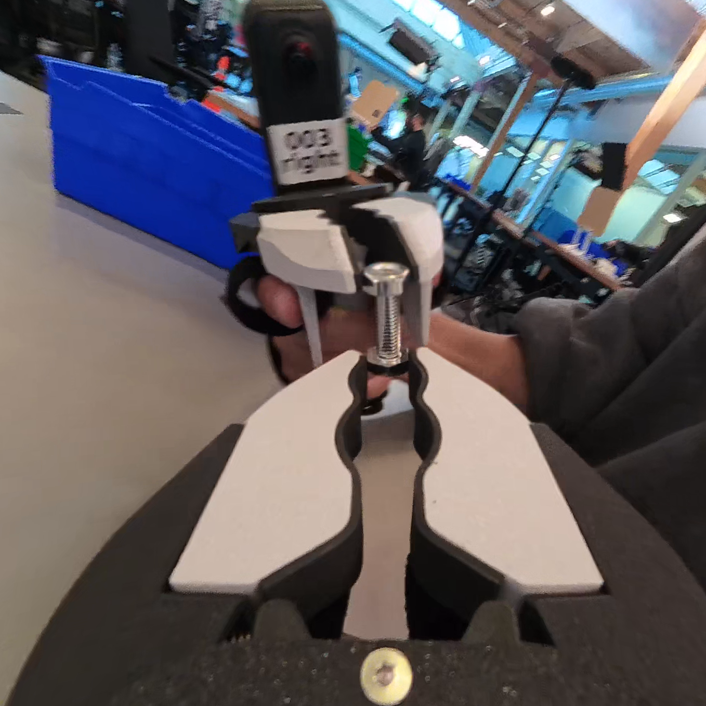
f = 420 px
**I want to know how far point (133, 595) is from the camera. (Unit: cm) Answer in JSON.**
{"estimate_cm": 6.2}

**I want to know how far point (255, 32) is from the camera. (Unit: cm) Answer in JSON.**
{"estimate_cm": 20.1}

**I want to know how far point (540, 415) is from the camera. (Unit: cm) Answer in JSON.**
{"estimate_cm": 35.0}

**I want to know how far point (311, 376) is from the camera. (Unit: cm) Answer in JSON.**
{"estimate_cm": 11.2}

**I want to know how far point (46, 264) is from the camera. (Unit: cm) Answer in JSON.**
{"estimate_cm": 32.3}

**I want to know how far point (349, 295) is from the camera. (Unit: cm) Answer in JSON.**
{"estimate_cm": 21.6}

